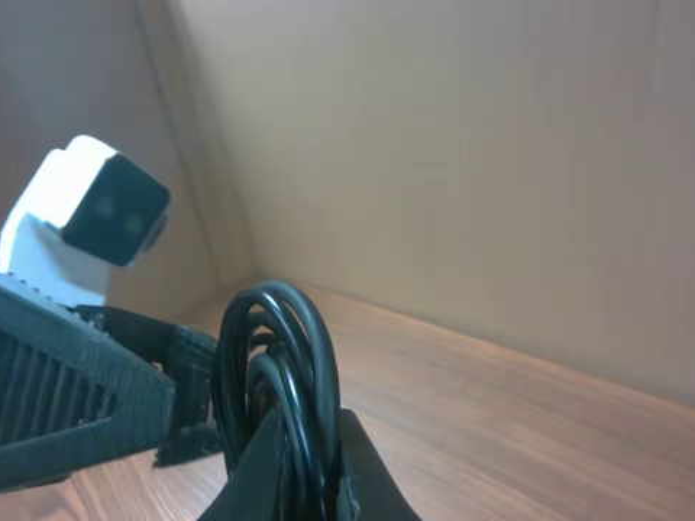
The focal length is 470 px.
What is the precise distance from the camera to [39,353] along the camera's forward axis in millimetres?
118

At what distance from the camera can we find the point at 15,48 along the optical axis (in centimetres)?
79.5

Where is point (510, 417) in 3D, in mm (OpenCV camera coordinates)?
(219, 213, 650)

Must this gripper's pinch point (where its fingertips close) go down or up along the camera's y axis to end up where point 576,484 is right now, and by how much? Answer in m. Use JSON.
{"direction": "down", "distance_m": 0.219}

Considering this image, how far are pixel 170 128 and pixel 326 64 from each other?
415 mm

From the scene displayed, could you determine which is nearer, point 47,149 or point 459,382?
point 459,382

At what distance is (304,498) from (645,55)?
0.586 metres

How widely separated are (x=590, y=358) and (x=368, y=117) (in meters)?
0.497

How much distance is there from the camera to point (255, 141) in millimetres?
994

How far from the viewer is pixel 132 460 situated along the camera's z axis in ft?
2.241

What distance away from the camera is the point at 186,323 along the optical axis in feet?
3.312

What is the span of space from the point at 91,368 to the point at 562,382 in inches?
27.65

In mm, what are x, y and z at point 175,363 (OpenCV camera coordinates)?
(-84, 50, 223)

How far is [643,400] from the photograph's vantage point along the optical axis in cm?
64.1

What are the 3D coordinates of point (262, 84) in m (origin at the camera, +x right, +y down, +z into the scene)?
(-0.166, -0.343, 0.903)

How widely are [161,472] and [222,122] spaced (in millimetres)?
731

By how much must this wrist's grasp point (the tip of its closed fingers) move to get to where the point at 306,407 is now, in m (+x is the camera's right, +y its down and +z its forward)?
(-0.001, -0.008, -0.009)

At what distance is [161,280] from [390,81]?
652 mm

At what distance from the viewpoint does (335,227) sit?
94.7cm

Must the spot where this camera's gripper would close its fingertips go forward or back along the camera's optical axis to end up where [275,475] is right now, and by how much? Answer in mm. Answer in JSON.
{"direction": "back", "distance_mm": 29}

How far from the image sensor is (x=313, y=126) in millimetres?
862

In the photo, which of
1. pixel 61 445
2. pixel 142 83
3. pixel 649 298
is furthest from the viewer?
pixel 142 83

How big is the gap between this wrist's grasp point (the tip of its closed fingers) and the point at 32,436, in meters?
0.077

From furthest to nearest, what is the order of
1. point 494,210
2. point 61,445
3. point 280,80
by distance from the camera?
point 280,80 → point 494,210 → point 61,445

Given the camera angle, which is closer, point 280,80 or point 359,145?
point 359,145

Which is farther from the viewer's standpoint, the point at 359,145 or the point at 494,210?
the point at 359,145

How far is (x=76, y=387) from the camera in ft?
0.380
